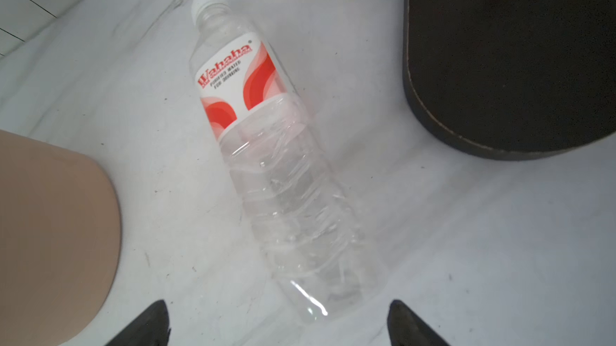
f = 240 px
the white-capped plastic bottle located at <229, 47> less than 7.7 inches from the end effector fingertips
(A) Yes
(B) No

(A)

